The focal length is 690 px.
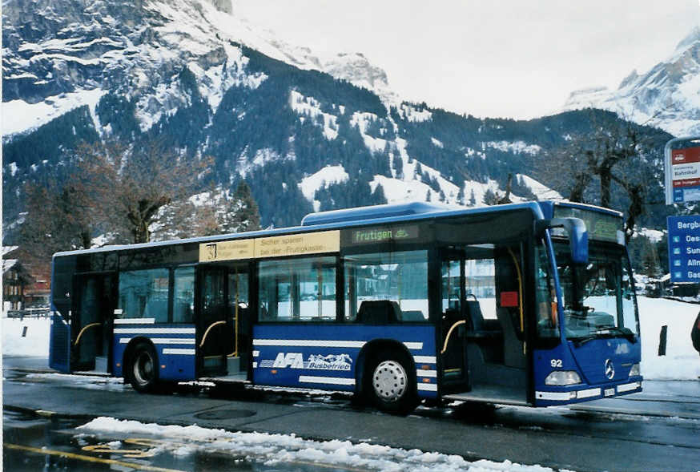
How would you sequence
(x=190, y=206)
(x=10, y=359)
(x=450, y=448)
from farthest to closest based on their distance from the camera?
(x=190, y=206)
(x=10, y=359)
(x=450, y=448)

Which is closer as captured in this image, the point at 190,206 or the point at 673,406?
the point at 673,406

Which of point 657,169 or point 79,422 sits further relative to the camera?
point 657,169

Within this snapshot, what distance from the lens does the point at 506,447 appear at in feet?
26.1

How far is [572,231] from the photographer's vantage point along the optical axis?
28.2 feet

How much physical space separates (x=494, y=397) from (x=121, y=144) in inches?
1555

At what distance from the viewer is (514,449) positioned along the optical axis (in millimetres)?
7852

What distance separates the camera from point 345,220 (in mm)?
11898

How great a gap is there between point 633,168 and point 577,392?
20486 millimetres

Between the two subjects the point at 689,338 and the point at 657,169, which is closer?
the point at 689,338

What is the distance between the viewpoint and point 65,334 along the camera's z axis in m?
15.9

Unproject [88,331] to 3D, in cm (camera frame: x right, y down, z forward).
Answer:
(-587, 214, 1561)

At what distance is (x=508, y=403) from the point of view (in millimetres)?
9180

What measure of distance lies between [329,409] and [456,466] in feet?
15.2

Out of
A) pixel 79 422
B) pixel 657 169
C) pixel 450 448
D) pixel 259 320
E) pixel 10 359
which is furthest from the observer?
pixel 657 169

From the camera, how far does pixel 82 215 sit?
43.0 m

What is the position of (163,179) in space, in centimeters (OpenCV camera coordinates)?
(-1064, -325, 3972)

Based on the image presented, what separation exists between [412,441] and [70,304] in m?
10.5

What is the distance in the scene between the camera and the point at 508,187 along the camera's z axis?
2819 centimetres

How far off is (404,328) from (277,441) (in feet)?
9.42

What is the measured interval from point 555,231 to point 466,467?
376cm

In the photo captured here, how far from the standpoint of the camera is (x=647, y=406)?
11008mm

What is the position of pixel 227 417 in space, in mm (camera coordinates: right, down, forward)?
(-1840, 2739, 10469)
